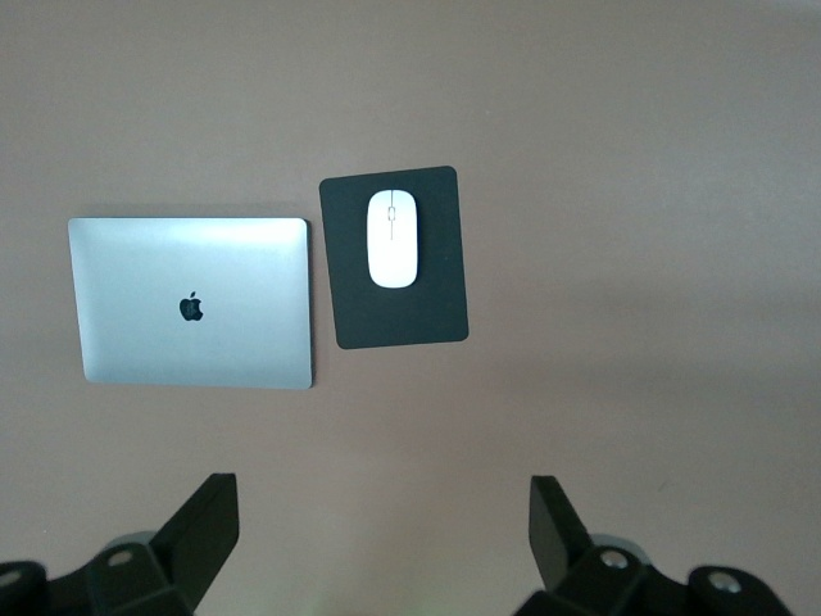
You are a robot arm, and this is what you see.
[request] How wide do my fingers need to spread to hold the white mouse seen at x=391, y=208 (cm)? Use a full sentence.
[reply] The white mouse seen at x=391, y=208 has a width of 5.9 cm.
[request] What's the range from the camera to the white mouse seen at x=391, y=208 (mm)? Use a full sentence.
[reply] The white mouse seen at x=391, y=208 is at a depth of 576 mm.
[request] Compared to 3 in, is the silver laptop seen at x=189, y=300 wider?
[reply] Yes.
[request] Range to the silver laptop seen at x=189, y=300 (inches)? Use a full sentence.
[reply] The range from the camera to the silver laptop seen at x=189, y=300 is 24.4 in.
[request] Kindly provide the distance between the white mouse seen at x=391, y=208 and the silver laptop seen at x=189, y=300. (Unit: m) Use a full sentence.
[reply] In the real scene, the white mouse seen at x=391, y=208 and the silver laptop seen at x=189, y=300 are separated by 0.281 m, point to point.
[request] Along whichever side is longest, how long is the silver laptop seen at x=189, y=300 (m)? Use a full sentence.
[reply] At its longest, the silver laptop seen at x=189, y=300 measures roughly 0.306 m.
